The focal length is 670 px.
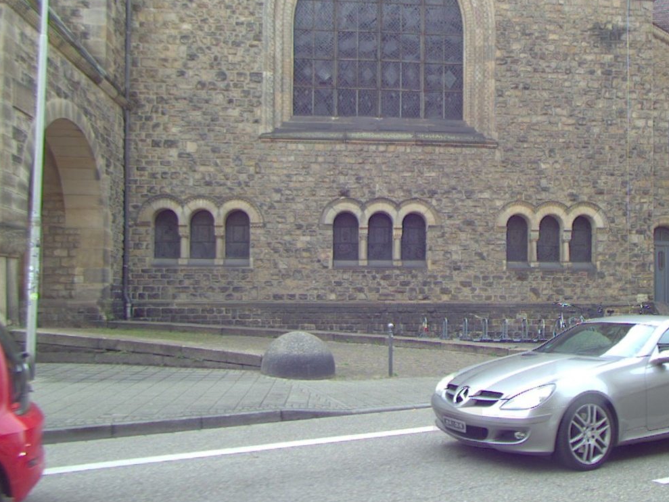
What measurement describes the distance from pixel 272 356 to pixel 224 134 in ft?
34.4

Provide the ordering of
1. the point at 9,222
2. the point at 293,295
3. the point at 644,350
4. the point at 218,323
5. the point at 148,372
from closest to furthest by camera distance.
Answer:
the point at 644,350
the point at 148,372
the point at 9,222
the point at 218,323
the point at 293,295

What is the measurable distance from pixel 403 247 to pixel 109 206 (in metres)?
8.49

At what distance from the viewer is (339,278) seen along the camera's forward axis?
2005 centimetres

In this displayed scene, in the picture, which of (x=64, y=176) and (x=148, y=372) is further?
(x=64, y=176)

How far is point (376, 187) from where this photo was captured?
20.1m

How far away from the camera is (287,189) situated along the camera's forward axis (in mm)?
20157

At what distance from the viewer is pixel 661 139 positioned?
2138cm

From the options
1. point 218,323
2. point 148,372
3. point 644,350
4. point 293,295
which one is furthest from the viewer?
point 293,295

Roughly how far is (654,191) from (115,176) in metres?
16.9

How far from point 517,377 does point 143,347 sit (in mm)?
8664

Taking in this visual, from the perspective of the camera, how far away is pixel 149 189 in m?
20.1

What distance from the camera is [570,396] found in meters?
5.51

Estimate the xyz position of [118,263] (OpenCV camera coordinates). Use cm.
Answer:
(-618, 36, 1986)

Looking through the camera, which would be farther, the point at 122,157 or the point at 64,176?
the point at 122,157

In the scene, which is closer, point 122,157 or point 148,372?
point 148,372

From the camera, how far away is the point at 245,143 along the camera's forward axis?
2024 cm

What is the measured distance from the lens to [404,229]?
20559 millimetres

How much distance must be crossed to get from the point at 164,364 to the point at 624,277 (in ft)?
48.1

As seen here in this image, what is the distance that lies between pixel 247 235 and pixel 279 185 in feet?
5.68

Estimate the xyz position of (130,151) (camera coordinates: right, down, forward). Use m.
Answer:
(-5.86, -2.77, 20.15)

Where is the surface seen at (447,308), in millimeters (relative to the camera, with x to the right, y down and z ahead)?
(3420, 1669, 19806)

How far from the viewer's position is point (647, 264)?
2009cm
